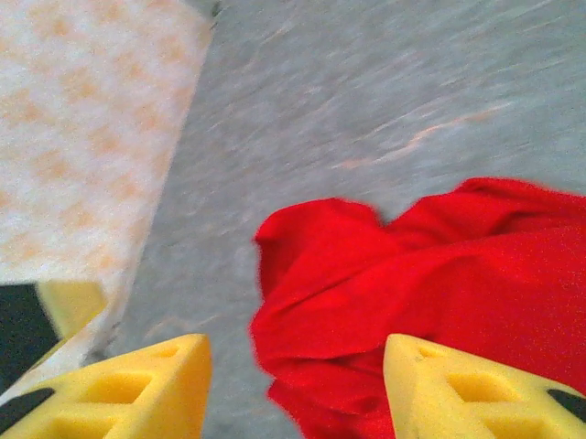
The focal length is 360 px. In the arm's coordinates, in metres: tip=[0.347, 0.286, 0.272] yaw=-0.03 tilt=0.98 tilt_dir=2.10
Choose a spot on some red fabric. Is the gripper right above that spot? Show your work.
Red fabric: at (477, 272)
Where the gripper would land: (482, 341)
Gap right in the image ≈ 0.004 m
Gap up in the image ≈ 0.048 m
Image right, in the arm's axes = (cos(yaw), sin(yaw)) = (cos(-0.03), sin(-0.03)) = (1.000, -0.030)
Image up, in the arm's axes = (-sin(yaw), cos(yaw)) = (0.030, 1.000)
Move = gap right × image right + gap up × image up = 0.004 × (1.000, -0.030) + 0.048 × (0.030, 1.000) = (0.005, 0.048) m
New position = tip + move = (0.347, 0.286) + (0.005, 0.048) = (0.352, 0.334) m
Distance to move = √(0.005² + 0.048²) = 0.048 m
Lined up (within 0.02 m)? 0.048 ≥ 0.02, so no
